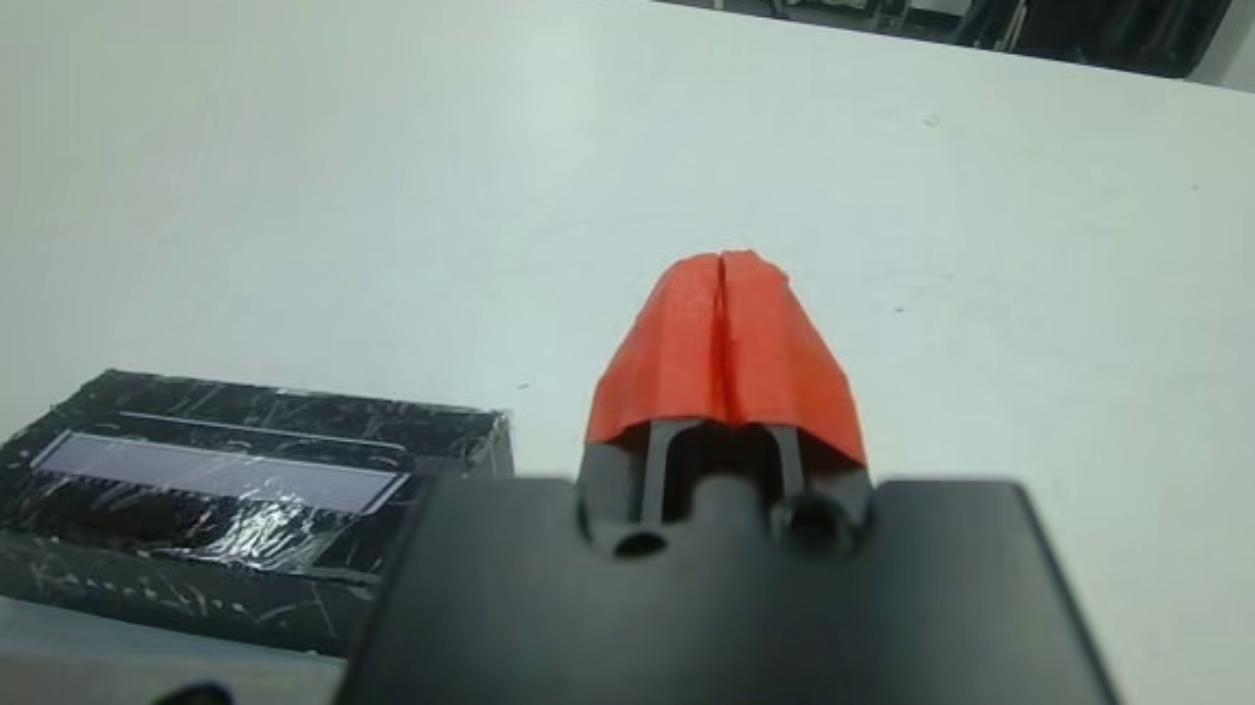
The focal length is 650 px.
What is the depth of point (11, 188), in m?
0.266
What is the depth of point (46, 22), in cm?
41.9
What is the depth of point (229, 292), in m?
0.230
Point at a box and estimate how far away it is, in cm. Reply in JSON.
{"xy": [220, 510], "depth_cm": 13.6}
